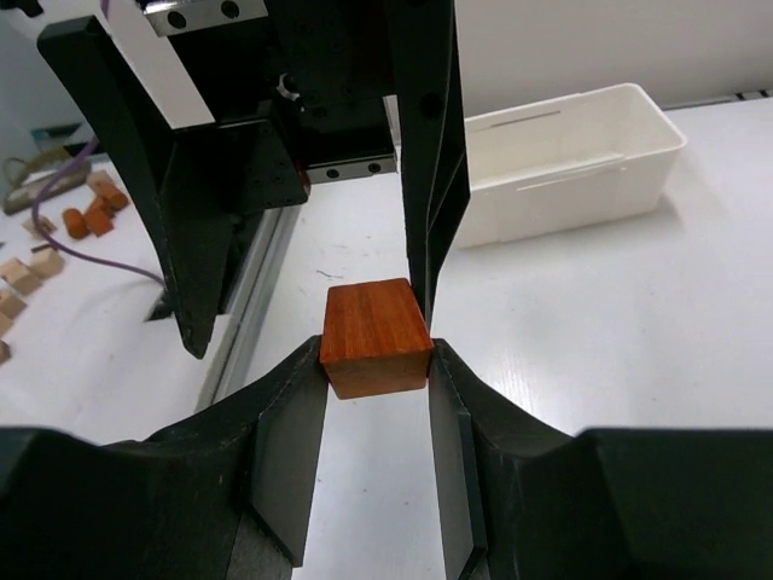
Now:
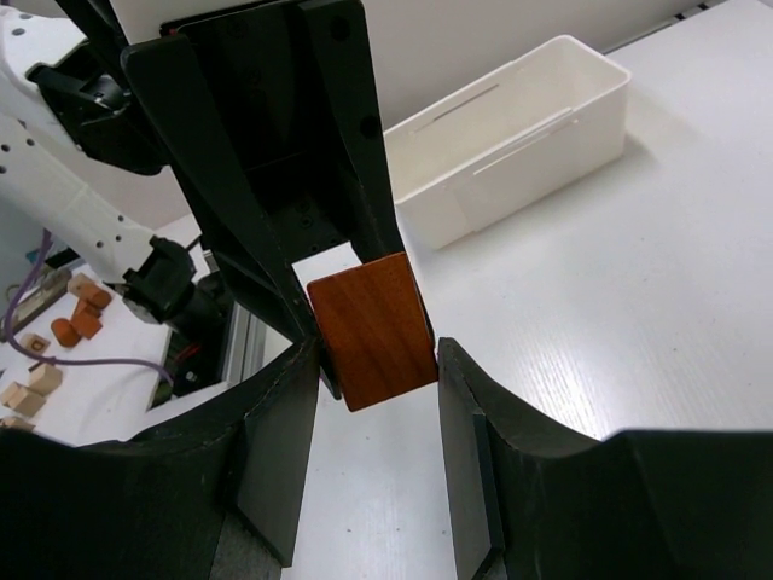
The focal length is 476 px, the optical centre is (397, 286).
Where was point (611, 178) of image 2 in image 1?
[638, 229]
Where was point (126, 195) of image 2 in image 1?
[168, 107]
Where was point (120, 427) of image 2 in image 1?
[114, 329]
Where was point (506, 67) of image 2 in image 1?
[572, 97]
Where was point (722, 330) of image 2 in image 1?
[700, 394]
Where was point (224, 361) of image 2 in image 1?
[231, 294]
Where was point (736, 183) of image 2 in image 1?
[748, 267]
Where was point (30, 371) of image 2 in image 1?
[33, 252]
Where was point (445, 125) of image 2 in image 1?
[499, 134]
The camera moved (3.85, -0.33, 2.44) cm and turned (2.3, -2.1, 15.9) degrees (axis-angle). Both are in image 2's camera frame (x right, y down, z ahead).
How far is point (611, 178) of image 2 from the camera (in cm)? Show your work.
Match in image 1: (638, 229)
Lens distortion: small
Without the rotation = (638, 229) rotated by (-2.3, 2.1, -15.9) degrees = (636, 180)
Disparity in x = 636 − 611 = 25 px
Pixels from centre = 636 − 397 = 239 px
Depth = (focal length × move right − pixels from centre × move ahead) / disparity = (476 × 3.85 − 239 × 2.44) / 25 = (1832.6 − 583.16) / 25 = 1249.44 / 25 = 50.0 cm
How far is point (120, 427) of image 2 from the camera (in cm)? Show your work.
Match in image 1: (114, 329)
Lens distortion: small
Without the rotation = (114, 329) rotated by (-2.3, 2.1, -15.9) degrees = (160, 420)
Disparity in x = 160 − 120 = 40 px
Pixels from centre = 160 − 397 = -237 px
Depth = (focal length × move right − pixels from centre × move ahead) / disparity = (476 × 3.85 − (-237) × 2.44) / 40 = (1832.6 − (-578.28)) / 40 = 2410.88 / 40 = 60.3 cm
